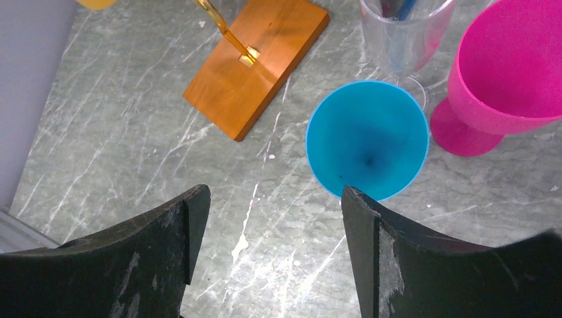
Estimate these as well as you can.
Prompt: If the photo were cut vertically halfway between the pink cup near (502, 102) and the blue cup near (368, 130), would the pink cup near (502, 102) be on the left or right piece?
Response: right

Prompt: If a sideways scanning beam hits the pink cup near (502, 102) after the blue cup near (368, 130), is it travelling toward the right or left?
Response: right

